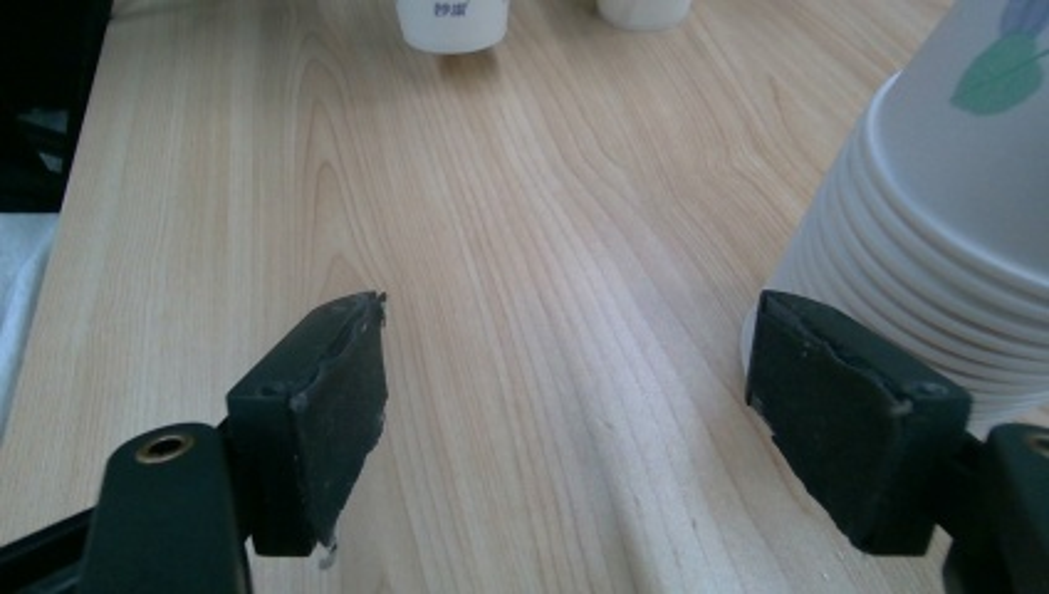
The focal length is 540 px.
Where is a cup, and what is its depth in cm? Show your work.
Location: (446, 25)
Edge pixels: (402, 27), (505, 27)
Apparent size = 505 - 402 = 103 px
Actual size ~ 5.1 cm
Depth = focal length * actual size / apparent size = 540 * 5.1 / 103 = 26.7 cm
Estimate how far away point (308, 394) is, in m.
0.067
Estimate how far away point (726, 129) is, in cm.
25.3
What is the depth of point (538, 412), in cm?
18.4
